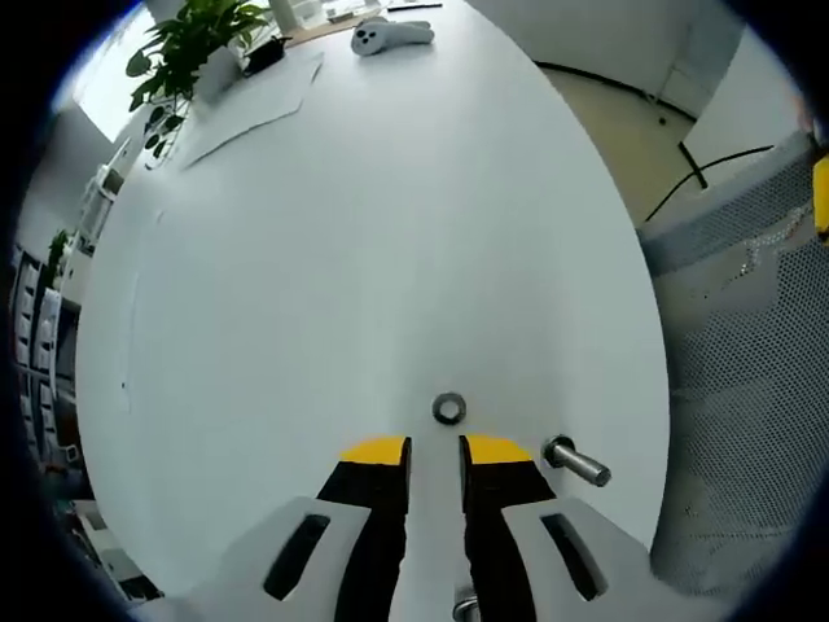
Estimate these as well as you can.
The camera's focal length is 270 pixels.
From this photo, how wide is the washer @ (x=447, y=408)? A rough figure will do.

About 2 centimetres.

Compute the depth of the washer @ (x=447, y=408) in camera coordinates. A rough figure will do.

The washer @ (x=447, y=408) sits about 15 centimetres away.

